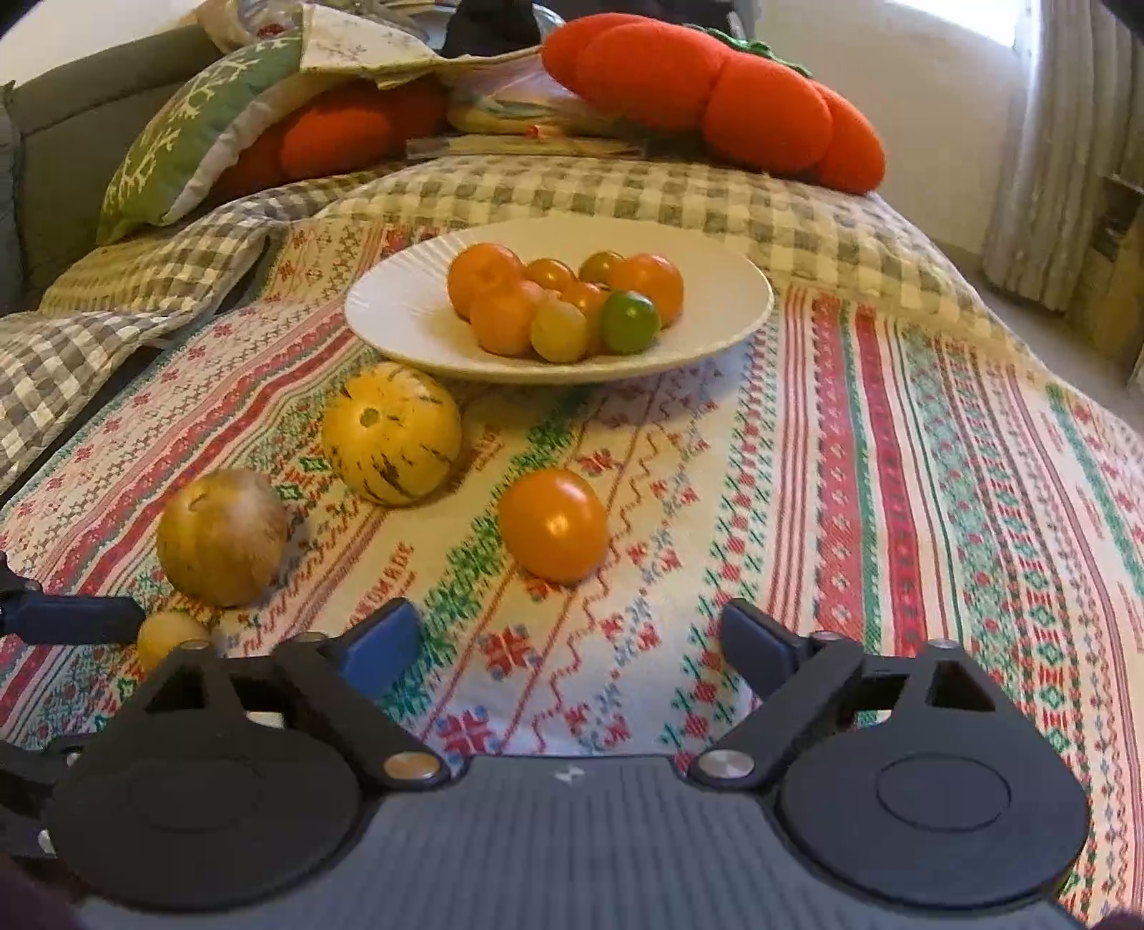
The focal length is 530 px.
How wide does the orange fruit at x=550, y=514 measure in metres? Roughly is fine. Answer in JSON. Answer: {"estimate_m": 0.04}
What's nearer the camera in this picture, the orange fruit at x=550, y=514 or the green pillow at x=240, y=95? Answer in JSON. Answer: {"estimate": "orange fruit"}
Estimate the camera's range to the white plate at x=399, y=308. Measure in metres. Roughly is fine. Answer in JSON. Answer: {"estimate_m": 0.25}
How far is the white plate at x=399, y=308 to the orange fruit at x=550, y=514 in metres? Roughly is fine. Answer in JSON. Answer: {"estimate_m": 0.16}
